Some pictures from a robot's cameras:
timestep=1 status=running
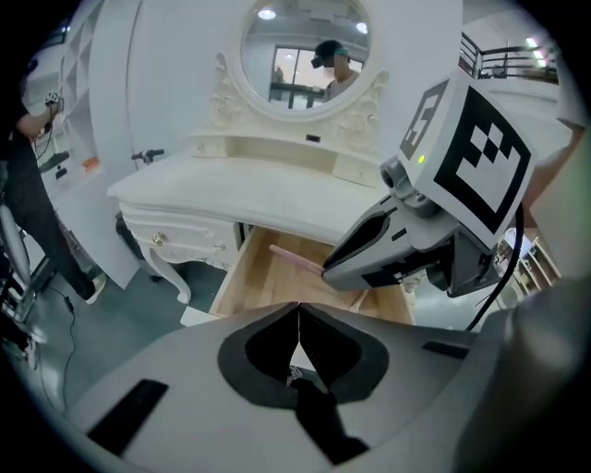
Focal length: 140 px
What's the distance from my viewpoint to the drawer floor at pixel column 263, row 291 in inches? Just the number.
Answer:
10.5
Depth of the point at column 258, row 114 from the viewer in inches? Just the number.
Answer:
15.8
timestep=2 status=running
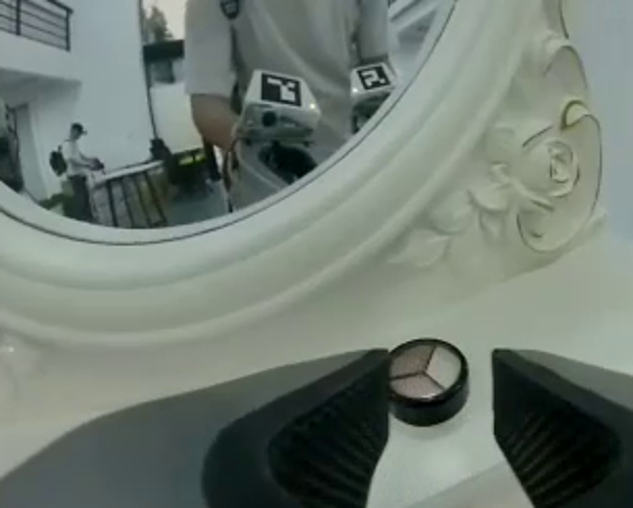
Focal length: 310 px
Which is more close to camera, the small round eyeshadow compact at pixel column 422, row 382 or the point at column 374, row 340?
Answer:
small round eyeshadow compact at pixel column 422, row 382
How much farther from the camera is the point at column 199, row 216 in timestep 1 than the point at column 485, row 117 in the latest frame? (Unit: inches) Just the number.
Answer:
2.9
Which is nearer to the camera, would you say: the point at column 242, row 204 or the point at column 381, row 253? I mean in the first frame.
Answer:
point at column 381, row 253
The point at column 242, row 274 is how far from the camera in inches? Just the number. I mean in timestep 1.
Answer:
9.5
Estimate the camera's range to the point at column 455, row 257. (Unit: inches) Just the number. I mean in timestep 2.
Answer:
8.2
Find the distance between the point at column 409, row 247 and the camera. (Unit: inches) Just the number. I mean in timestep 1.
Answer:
2.9
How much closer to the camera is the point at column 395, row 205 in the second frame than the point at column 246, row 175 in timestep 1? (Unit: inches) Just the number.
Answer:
6.6
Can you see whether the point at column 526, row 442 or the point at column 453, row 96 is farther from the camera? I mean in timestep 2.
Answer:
point at column 453, row 96
